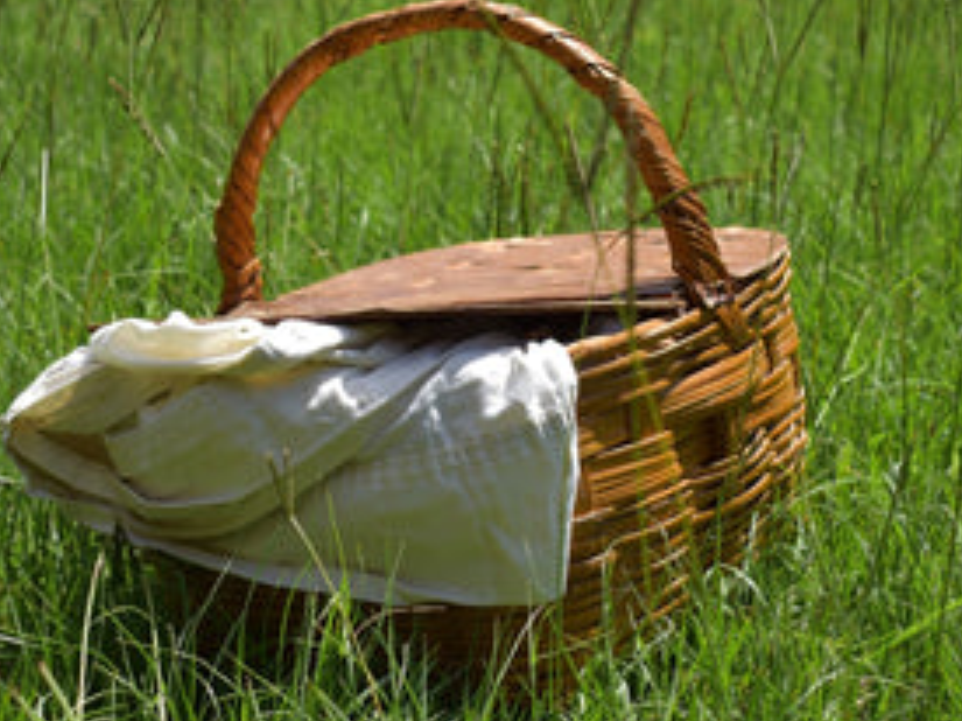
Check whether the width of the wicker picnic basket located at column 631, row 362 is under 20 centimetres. no
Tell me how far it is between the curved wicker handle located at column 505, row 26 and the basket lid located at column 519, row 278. About 15 centimetres apart.
